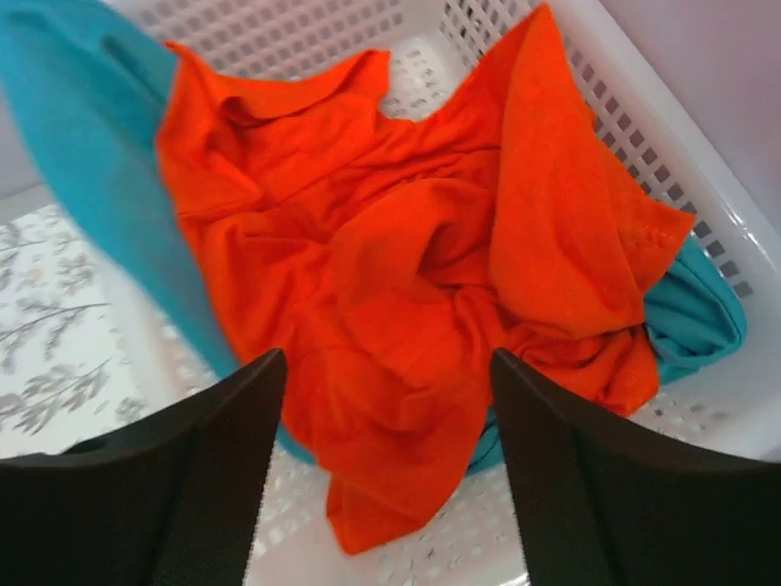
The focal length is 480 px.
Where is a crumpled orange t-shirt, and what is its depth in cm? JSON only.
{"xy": [403, 269], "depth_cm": 21.5}
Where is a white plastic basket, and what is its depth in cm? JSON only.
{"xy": [683, 136], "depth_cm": 21.3}
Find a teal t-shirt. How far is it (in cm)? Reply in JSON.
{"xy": [86, 136], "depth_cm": 23.3}
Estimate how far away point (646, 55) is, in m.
0.231
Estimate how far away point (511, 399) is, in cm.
12.4
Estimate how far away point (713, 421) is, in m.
0.195
